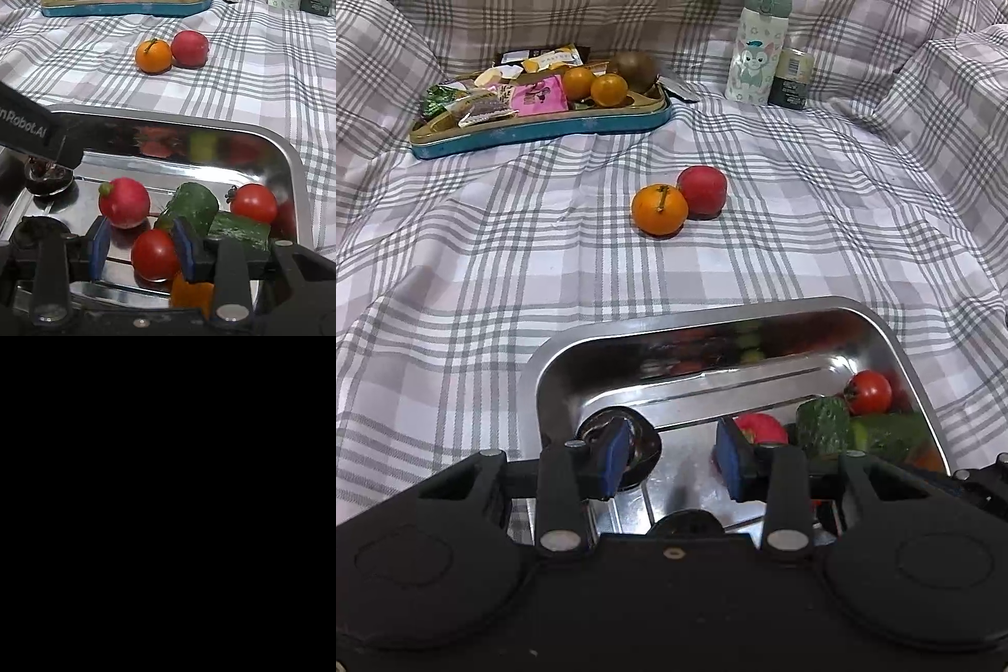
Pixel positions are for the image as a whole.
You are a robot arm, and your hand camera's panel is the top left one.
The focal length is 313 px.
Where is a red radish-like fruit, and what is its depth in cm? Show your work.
Location: (125, 204)
Edges: (117, 178), (131, 228)
Size in the image = √((131 − 117)² + (228 − 178)²) = 52 px
Actual size ≈ 3.6 cm
Distance from the camera = focal length × actual size / size in the image = 313 × 3.6 / 52 = 21.7 cm
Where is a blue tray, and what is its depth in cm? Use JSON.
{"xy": [127, 8], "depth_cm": 46.4}
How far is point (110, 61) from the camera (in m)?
0.367
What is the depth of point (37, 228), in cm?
20.4
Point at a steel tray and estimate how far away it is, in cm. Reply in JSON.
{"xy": [298, 166], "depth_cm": 21.9}
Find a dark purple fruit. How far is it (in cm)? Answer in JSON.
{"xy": [48, 181], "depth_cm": 24.0}
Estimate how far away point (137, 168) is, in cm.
27.0
